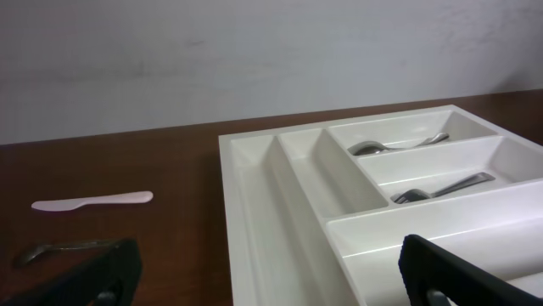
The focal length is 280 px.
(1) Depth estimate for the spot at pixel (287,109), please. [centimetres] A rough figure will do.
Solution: 62cm
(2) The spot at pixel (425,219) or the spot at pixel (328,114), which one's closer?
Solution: The spot at pixel (425,219)
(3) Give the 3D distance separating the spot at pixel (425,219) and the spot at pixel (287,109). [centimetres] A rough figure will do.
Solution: 39cm
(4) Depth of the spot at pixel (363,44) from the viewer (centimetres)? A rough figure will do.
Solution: 58cm
